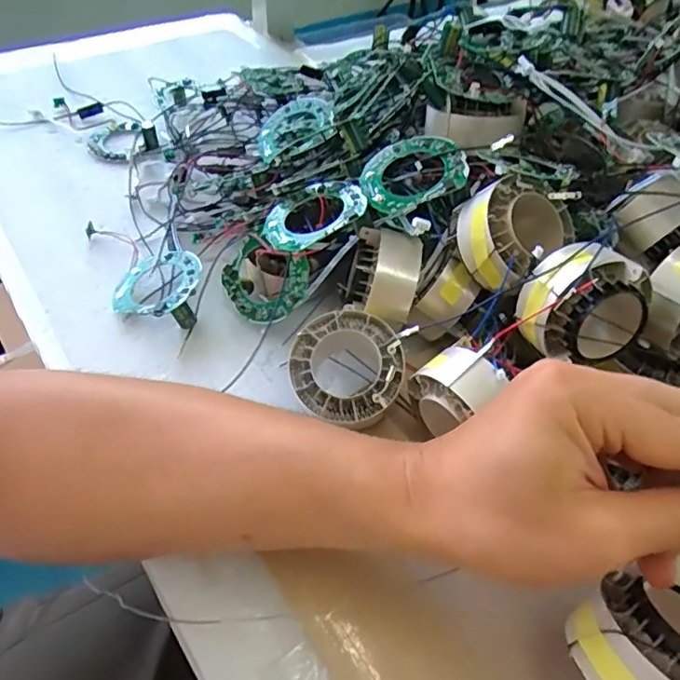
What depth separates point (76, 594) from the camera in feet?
1.47

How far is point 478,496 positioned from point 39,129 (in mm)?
539

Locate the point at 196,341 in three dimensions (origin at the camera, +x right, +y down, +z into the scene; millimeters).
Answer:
(-98, 1, 382)

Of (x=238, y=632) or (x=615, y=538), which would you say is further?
(x=238, y=632)

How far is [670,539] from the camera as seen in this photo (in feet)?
0.64

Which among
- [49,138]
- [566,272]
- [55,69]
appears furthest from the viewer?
[55,69]

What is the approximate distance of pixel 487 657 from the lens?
270 millimetres

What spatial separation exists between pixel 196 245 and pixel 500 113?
0.776ft

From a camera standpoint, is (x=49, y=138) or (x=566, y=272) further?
(x=49, y=138)

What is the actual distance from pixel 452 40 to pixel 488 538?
1.036 ft

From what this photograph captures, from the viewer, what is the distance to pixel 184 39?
2.222 ft

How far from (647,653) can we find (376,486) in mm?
121

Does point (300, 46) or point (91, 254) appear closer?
point (91, 254)

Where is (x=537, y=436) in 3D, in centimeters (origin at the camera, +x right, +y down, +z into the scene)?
(6.9, 3.4, 19.6)

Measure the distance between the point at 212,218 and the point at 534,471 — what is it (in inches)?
13.11

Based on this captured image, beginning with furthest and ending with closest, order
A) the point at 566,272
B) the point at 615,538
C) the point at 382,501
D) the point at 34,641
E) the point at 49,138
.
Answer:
the point at 49,138 → the point at 34,641 → the point at 566,272 → the point at 382,501 → the point at 615,538

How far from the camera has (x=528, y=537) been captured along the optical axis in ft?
0.64

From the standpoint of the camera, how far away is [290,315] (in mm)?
382

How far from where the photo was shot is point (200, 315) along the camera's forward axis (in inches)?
15.44

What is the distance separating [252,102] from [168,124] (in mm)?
83

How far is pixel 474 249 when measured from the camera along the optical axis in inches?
12.60

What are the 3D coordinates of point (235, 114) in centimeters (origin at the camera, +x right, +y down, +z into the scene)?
(-10.1, -21.7, 54.0)

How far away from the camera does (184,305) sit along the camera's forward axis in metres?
0.38
